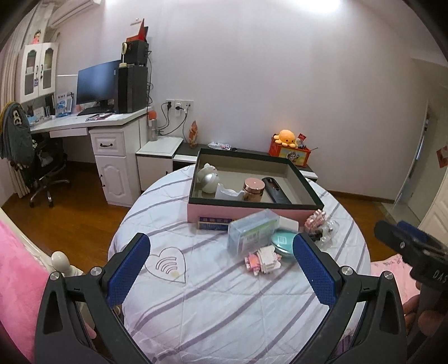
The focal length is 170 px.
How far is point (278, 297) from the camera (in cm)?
20.5
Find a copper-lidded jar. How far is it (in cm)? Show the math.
Location: (254, 186)
Endpoints: (243, 188), (263, 192)
Apparent size = √((263 − 243)² + (192 − 188)²) = 20 px
Physical size ≈ 4.3 cm
Depth = focal length × physical size ÷ apparent size = 170 × 4.3 ÷ 20 = 36.5 cm
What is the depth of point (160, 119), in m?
1.42
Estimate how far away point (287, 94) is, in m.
1.29
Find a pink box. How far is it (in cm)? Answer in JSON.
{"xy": [235, 167], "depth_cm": 51.9}
